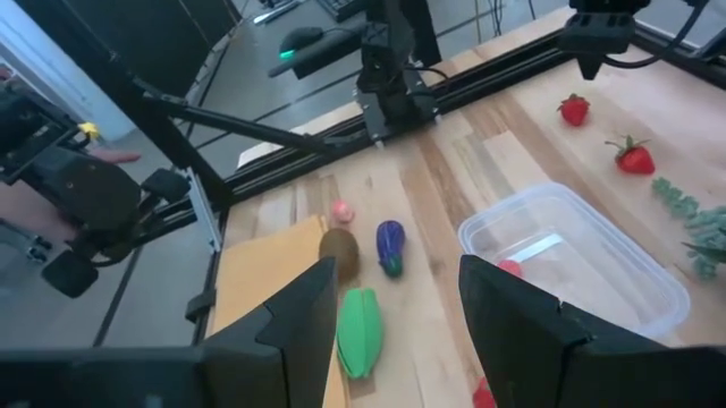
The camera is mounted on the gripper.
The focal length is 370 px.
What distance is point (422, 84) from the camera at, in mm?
Close to 669 mm.
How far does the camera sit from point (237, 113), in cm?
About 332 cm.
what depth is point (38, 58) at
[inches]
Roughly 129 in.
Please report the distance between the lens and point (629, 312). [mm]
Point (629, 312) sits about 321 mm away.
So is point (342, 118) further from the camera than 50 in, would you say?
no
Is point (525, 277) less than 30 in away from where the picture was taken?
yes
